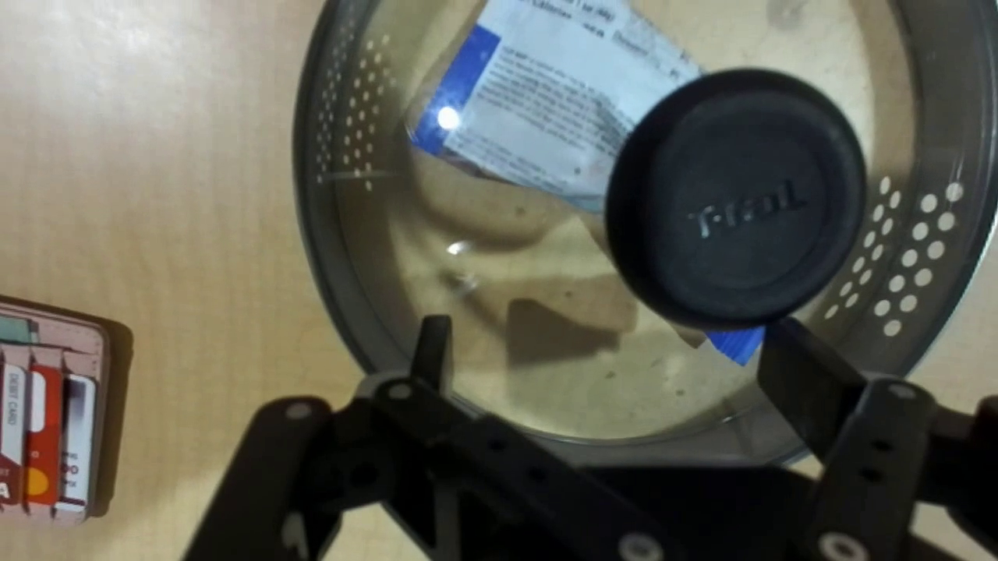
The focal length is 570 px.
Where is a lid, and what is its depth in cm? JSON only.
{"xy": [465, 236], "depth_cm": 19.4}
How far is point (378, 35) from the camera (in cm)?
17.8
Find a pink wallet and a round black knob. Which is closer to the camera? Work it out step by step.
Pink wallet: pixel (53, 345), depth ≈ 18.7 cm
Round black knob: pixel (736, 197), depth ≈ 11.3 cm
Compare the depths: 11.3 < 18.7
Closer: round black knob
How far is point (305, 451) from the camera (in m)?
0.096
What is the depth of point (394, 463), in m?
0.115
